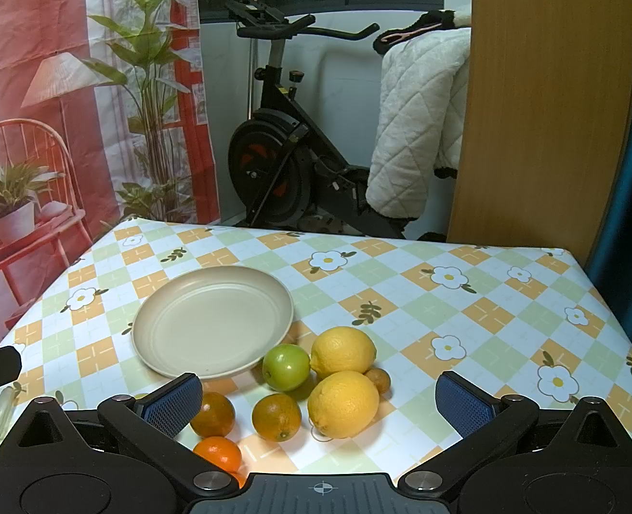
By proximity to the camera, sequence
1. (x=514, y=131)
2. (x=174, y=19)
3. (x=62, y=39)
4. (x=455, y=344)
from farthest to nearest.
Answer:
(x=174, y=19) → (x=62, y=39) → (x=514, y=131) → (x=455, y=344)

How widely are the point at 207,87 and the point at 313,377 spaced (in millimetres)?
1469

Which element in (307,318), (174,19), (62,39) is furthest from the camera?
(174,19)

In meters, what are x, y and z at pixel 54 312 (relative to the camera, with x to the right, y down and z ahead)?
(-0.408, 0.075, 0.448)

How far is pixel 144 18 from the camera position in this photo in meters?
0.82

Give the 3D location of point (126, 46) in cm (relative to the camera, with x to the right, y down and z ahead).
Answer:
(-55.0, -63.2, 81.7)

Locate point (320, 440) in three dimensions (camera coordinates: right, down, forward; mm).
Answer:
(3, 164, 294)

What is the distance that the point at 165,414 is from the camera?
0.10 m

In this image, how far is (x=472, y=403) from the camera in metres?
0.09

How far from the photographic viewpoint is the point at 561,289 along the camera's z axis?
18.11 inches

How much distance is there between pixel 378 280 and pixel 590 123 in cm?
47.1

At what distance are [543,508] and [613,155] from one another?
66.7 centimetres

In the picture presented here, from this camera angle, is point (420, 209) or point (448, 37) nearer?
point (448, 37)

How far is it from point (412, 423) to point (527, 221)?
0.51 metres

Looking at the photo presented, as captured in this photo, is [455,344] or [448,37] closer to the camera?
[455,344]

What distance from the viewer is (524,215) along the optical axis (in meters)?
0.61

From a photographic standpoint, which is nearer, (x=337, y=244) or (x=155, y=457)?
(x=155, y=457)

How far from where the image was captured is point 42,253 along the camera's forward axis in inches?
32.56

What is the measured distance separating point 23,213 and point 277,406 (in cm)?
94.0

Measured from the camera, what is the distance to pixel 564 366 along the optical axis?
0.34 meters

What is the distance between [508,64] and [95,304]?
78.5 cm

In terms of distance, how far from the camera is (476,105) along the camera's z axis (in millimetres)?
585

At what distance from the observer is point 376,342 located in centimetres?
39.6
